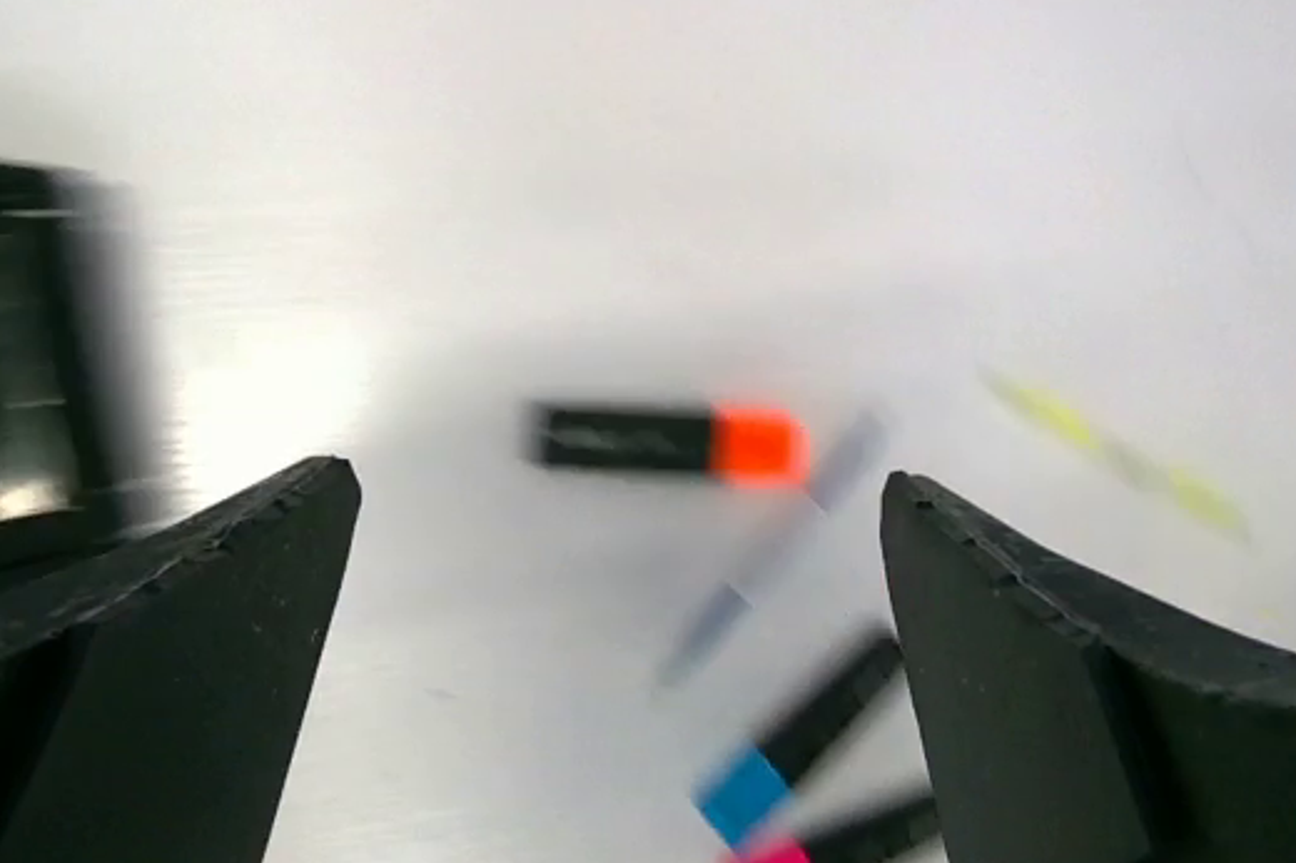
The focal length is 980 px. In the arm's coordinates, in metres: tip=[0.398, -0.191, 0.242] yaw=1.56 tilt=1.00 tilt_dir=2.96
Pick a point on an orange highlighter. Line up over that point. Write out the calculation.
Orange highlighter: at (669, 440)
Spot straight below the gripper: (477, 477)
Error right in the picture: about 0.070 m
Error up in the picture: about 0.016 m
Picture right, in the arm's axes = (cos(yaw), sin(yaw)) = (cos(1.56), sin(1.56)) = (0.011, 1.000)
Picture up, in the arm's axes = (-sin(yaw), cos(yaw)) = (-1.000, 0.011)
Move = error right * picture right + error up * picture up = 0.070 * (0.011, 1.000) + 0.016 * (-1.000, 0.011) = (-0.015, 0.070) m
New position = tip + move = (0.398, -0.191) + (-0.015, 0.070) = (0.383, -0.121) m
Length of the move = sqrt((-0.015)^2 + 0.070^2) = 0.072 m
Lined up already (within 0.02 m)? 0.072 >= 0.02, so no
